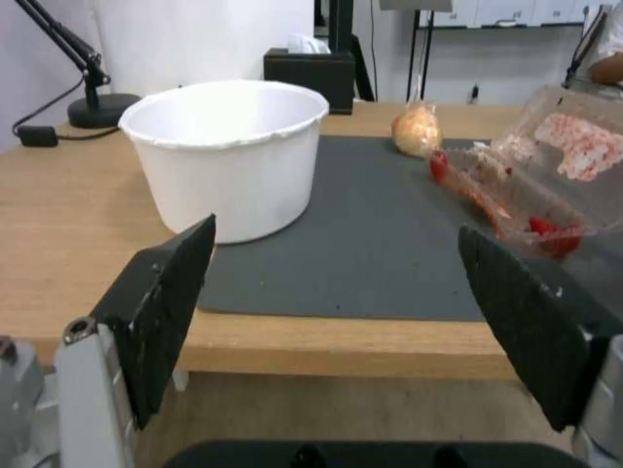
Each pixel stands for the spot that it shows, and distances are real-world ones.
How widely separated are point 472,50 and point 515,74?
0.47 m

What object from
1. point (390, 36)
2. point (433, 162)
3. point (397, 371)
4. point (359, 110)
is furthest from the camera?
point (390, 36)

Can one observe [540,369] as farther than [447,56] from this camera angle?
No

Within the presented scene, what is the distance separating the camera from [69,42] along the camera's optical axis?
23.97 inches

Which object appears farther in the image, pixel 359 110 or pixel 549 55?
pixel 549 55

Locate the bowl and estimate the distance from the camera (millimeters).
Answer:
[227,156], 284 millimeters

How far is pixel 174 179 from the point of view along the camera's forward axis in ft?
0.99

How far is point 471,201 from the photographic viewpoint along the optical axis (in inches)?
16.01

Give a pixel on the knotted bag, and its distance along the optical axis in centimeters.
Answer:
(417,129), 50.2 centimeters

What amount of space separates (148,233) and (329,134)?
0.35 m

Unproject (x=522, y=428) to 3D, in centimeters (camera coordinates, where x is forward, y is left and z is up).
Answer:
(106.7, -72.5, -49.6)

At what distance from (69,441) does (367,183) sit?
415 millimetres

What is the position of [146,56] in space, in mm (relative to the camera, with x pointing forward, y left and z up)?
(790, 413, 337)

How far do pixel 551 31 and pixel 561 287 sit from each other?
11.859ft

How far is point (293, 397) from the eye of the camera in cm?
114.0

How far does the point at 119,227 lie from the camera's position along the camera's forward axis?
363mm

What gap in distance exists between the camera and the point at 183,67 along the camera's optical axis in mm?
797

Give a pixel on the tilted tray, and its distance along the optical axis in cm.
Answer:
(520, 195), 37.7 cm

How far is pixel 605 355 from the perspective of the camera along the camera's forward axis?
0.226 feet

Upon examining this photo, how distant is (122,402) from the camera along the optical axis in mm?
74
